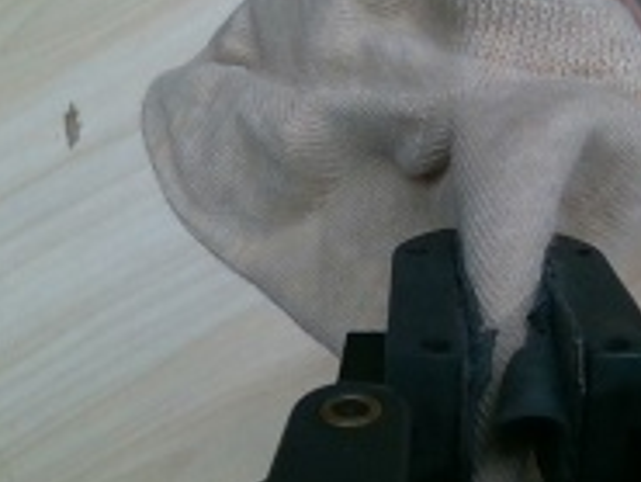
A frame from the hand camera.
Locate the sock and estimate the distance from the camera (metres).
[386, 136], 0.120 metres

